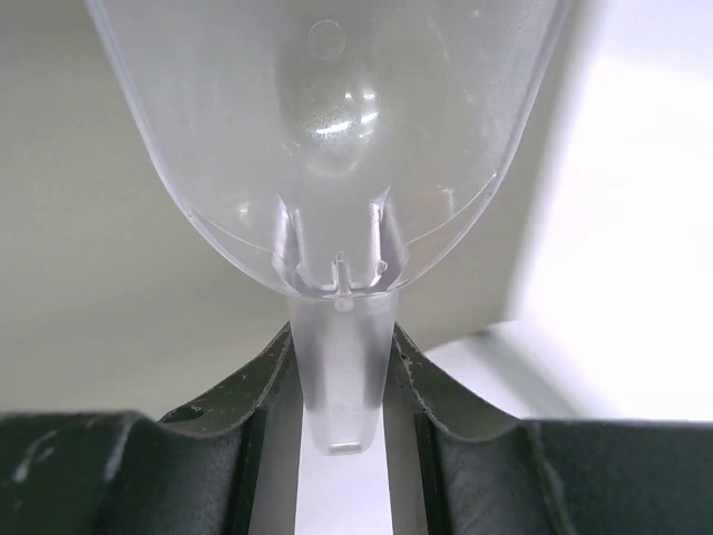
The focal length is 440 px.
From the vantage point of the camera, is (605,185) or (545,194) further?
(545,194)

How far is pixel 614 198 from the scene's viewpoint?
400mm

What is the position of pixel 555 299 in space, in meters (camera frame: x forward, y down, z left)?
(0.497, 0.032, -0.227)

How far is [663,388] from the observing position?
0.407 meters

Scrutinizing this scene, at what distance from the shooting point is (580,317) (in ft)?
1.547

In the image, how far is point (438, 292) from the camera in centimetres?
47.3

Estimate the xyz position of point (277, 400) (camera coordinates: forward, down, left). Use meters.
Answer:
(0.084, 0.025, 0.015)

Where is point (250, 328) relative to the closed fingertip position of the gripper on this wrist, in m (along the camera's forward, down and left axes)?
(0.238, 0.030, 0.090)

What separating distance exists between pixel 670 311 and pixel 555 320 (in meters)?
0.133

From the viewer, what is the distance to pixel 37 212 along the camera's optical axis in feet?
0.864

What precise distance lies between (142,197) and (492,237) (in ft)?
1.111

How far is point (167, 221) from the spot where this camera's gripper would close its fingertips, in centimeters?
20.7

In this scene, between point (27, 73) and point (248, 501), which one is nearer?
point (248, 501)

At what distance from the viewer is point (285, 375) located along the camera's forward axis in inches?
3.86

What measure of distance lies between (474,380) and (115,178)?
45.5 centimetres

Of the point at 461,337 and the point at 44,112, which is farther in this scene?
the point at 461,337

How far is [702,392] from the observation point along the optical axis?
37.6 cm

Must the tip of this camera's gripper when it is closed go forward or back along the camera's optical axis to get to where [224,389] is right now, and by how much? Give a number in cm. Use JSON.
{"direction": "back", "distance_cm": 6.1}

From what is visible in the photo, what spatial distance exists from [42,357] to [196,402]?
1.015 ft

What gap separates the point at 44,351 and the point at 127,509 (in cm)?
35.1

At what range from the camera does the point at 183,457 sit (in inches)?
1.71

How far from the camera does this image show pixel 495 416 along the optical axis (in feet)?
0.239

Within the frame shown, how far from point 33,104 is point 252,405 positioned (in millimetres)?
249

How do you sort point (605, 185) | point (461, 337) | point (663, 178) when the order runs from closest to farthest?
point (663, 178) < point (605, 185) < point (461, 337)

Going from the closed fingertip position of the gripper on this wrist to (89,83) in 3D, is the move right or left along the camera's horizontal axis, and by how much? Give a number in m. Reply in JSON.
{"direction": "left", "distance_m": 0.145}

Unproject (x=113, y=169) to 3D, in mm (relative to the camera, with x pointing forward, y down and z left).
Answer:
(270, -63, 152)

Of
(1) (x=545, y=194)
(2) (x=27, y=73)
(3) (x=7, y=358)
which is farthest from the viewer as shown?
(1) (x=545, y=194)
